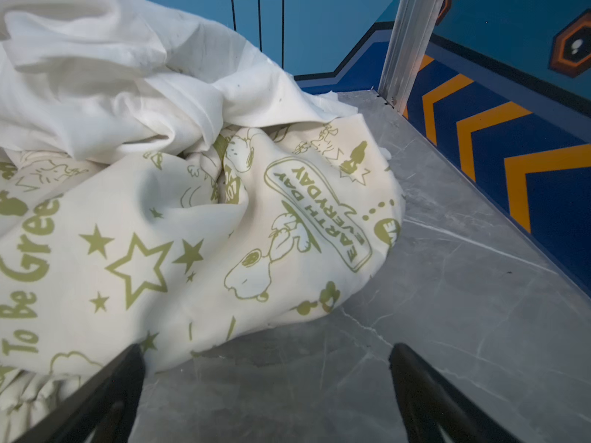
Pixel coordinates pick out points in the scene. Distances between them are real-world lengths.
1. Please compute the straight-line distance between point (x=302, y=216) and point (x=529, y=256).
205 mm or so.
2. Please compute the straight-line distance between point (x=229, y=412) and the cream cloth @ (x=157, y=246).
104 mm or so.
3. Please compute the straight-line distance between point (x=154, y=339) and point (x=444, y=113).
443 mm or so.
